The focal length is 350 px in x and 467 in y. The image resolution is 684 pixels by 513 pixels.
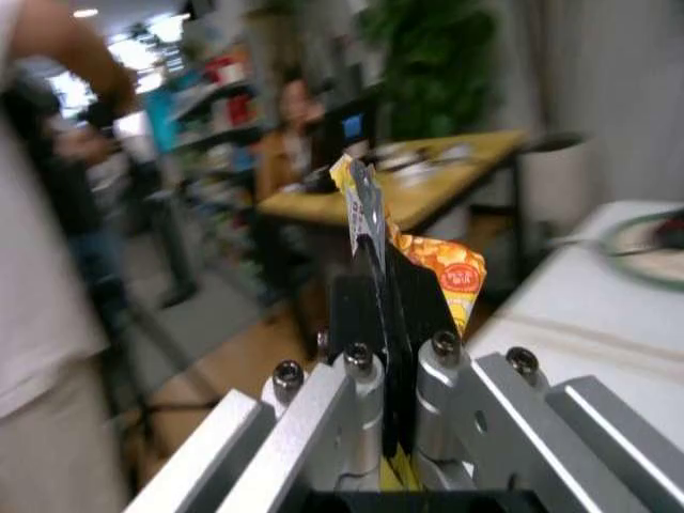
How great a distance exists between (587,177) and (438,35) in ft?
3.76

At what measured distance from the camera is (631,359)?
1.332ft

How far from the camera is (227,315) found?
2845 millimetres

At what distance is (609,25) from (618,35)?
6.3 cm

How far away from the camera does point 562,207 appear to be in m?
2.10

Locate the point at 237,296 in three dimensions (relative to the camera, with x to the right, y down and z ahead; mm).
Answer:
(-894, 244, 3045)

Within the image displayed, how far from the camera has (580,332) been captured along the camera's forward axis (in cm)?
45.9

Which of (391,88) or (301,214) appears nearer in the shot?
(301,214)

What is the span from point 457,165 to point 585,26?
134.3 cm

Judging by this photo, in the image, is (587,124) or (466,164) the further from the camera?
(587,124)

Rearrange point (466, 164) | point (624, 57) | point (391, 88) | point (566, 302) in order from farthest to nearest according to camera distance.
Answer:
point (391, 88)
point (624, 57)
point (466, 164)
point (566, 302)

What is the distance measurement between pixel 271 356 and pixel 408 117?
148.7 centimetres

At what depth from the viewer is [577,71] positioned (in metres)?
2.05

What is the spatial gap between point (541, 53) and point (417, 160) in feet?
3.79

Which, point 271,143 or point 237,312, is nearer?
point 271,143

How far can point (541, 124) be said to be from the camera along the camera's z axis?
2.15 metres

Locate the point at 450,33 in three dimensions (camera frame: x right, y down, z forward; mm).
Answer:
(711, -1086, 2211)

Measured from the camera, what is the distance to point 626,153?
6.510ft

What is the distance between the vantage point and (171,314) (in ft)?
10.49

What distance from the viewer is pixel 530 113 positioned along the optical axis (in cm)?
219.1

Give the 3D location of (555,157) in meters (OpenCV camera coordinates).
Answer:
(1.253, -0.444, 2.000)

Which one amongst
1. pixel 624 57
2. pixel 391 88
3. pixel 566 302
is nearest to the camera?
pixel 566 302

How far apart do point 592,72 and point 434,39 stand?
92.1 centimetres
